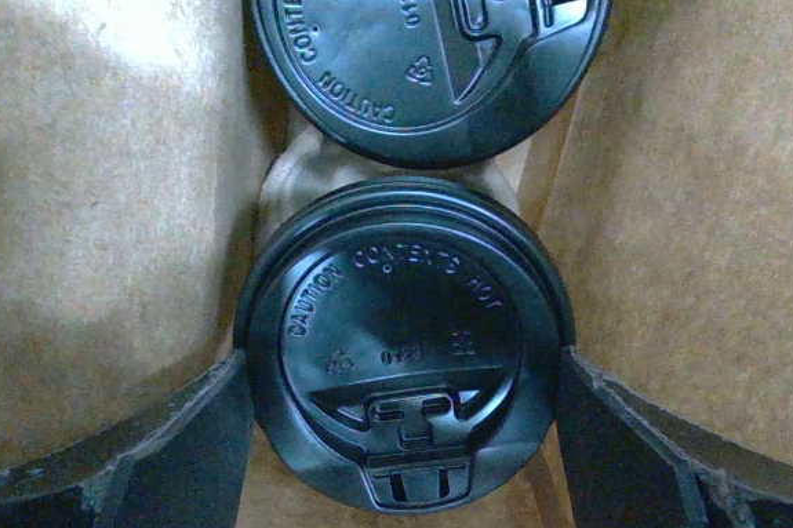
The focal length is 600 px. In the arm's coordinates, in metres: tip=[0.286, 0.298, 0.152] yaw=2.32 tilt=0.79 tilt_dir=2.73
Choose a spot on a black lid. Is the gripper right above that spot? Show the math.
Black lid: pixel (429, 59)
Going straight down, the gripper lands at: (405, 366)
Gap right in the image ≈ 0.024 m
Gap up in the image ≈ 0.066 m
Image right, in the arm's axes = (cos(yaw), sin(yaw)) = (cos(2.32), sin(2.32)) = (-0.681, 0.732)
Image up, in the arm's axes = (-sin(yaw), cos(yaw)) = (-0.732, -0.681)
Move = gap right × image right + gap up × image up = 0.024 × (-0.681, 0.732) + 0.066 × (-0.732, -0.681) = (-0.065, -0.027) m
New position = tip + move = (0.286, 0.298) + (-0.065, -0.027) = (0.221, 0.271) m
Length of the move = √((-0.065)² + (-0.027)²) = 0.070 m
Lined up (within 0.02 m)? 0.070 ≥ 0.02, so no
